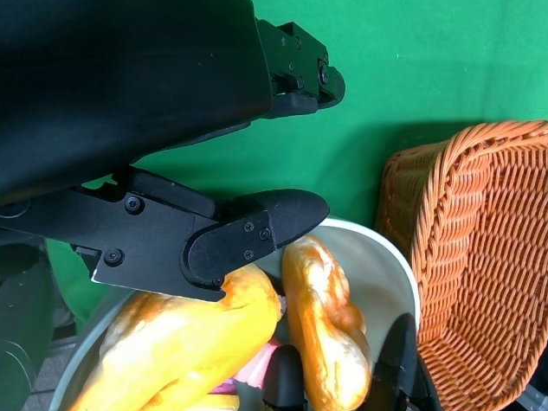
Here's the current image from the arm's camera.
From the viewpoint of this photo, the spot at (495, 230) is two hundred ninety-six millimetres away.
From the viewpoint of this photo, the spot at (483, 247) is three hundred six millimetres away.
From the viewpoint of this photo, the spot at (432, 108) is two hundred fifty millimetres away.
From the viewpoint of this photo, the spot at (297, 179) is two hundred twenty-eight millimetres away.
